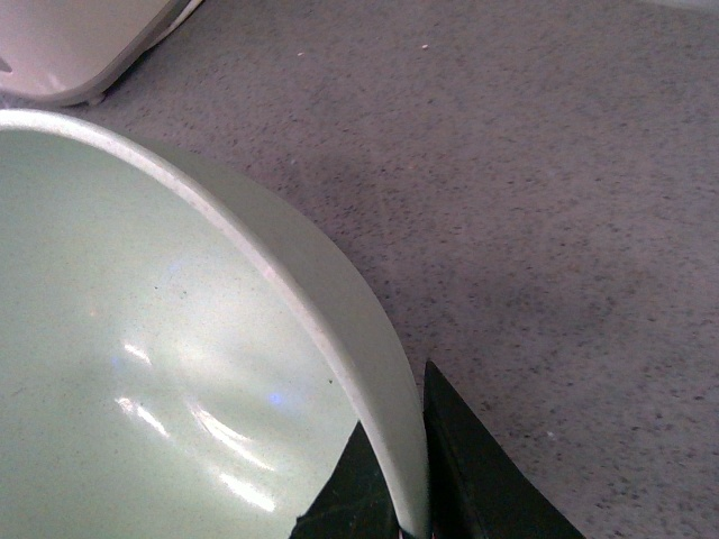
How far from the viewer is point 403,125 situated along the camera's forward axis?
11.45 inches

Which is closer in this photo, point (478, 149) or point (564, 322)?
point (564, 322)

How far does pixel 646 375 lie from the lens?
0.208 metres

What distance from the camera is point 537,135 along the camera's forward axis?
0.274m

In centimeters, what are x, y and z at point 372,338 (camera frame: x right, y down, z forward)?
(0.2, 1.1, 7.9)

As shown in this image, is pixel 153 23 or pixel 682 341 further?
pixel 153 23

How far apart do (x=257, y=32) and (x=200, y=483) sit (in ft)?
1.095

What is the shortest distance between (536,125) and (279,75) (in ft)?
0.604

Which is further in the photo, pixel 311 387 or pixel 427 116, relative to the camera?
pixel 427 116

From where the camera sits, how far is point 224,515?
0.463ft

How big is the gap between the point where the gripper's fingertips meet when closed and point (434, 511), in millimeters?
32

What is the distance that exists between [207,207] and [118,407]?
12.0 cm

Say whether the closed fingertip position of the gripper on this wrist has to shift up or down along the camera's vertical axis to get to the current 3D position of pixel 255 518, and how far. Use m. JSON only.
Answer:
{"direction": "down", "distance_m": 0.054}

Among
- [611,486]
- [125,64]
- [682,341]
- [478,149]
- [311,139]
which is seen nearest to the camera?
[611,486]

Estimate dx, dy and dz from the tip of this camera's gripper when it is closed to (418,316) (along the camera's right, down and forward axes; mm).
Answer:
(23, -1, 135)

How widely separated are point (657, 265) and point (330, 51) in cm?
25.9

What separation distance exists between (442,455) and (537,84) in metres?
0.287

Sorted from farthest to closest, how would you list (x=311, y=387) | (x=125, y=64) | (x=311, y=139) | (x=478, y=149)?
(x=125, y=64) → (x=311, y=139) → (x=478, y=149) → (x=311, y=387)

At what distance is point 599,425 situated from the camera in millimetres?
202

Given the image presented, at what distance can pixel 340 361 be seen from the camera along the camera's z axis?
0.205ft

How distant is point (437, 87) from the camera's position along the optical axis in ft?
0.988

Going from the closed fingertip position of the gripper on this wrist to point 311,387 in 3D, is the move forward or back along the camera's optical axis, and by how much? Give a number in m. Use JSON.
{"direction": "forward", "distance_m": 0.031}

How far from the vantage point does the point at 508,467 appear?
69mm

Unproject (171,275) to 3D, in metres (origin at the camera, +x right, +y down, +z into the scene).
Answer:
(-0.057, 0.000, 0.134)

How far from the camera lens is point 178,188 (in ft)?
0.202

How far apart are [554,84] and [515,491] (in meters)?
0.293

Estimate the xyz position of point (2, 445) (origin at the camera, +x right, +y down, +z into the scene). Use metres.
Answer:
(-0.108, 0.052, 0.135)
